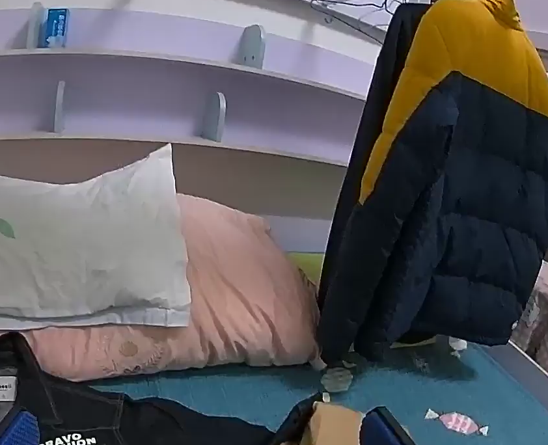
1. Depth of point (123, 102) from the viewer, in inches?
approximately 44.9 inches
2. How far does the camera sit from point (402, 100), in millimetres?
approximately 629 millimetres
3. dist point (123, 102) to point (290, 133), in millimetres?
approximately 580 millimetres
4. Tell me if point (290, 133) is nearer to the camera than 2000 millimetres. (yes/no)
yes
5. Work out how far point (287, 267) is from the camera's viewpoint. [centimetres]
approximately 87.0 centimetres
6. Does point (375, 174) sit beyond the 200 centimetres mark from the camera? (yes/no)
no
